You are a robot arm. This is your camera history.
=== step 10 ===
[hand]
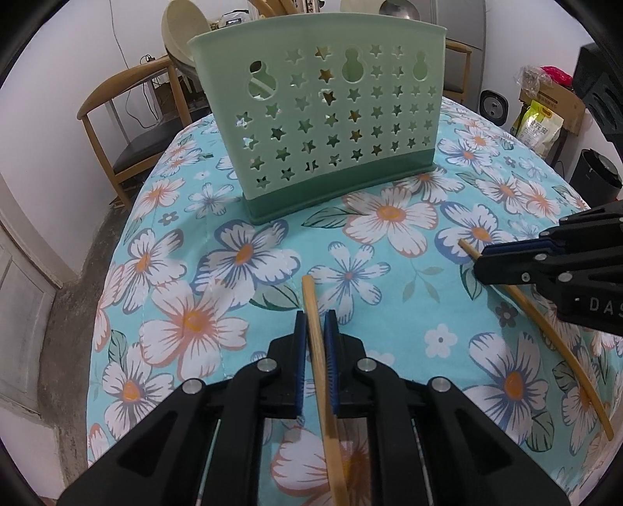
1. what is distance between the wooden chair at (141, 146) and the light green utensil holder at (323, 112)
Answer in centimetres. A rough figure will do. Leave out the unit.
89
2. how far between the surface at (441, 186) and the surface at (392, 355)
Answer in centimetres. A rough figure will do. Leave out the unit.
15
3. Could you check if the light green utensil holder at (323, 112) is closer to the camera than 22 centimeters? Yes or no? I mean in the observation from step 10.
yes
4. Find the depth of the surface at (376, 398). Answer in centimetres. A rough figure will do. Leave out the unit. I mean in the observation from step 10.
6
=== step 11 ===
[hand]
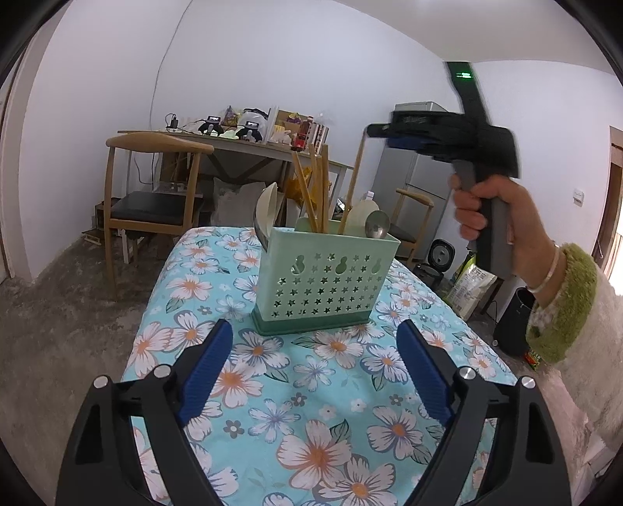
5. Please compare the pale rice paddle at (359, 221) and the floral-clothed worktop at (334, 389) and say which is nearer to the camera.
floral-clothed worktop
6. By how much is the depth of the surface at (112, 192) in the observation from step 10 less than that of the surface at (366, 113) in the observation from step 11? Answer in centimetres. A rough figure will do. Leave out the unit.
95
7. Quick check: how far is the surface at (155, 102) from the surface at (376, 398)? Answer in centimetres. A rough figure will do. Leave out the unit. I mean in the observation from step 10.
183
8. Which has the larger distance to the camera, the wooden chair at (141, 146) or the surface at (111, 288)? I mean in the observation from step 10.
wooden chair at (141, 146)
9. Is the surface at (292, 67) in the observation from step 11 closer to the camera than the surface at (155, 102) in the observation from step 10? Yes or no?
no
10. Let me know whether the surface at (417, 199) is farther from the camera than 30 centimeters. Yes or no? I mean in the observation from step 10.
no
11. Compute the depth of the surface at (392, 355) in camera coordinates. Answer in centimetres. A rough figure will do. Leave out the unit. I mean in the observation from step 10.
10
